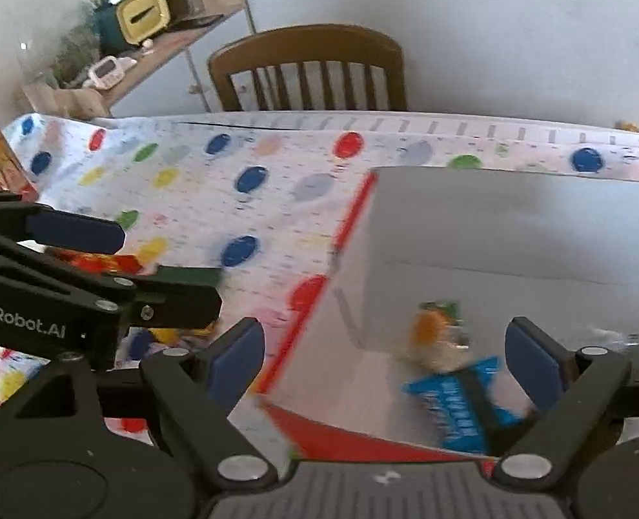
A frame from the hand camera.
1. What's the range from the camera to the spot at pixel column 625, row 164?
Roughly 43.6 centimetres.
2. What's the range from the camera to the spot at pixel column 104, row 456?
Roughly 6.0 centimetres.
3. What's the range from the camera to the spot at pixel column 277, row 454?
Roughly 32.8 centimetres.
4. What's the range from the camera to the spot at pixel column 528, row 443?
Roughly 6.0 centimetres.
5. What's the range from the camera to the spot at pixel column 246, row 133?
Roughly 67.1 centimetres.
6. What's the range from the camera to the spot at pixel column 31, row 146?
Roughly 79.9 centimetres.
